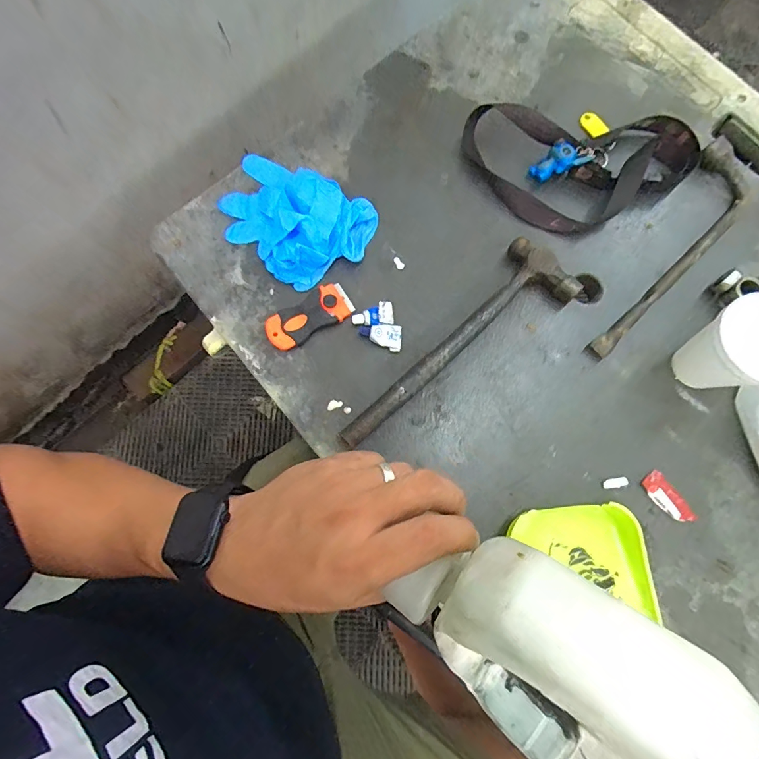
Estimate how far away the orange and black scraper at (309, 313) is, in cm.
45.3
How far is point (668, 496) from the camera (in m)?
0.405
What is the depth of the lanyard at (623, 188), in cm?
47.7
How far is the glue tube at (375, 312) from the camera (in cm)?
45.2
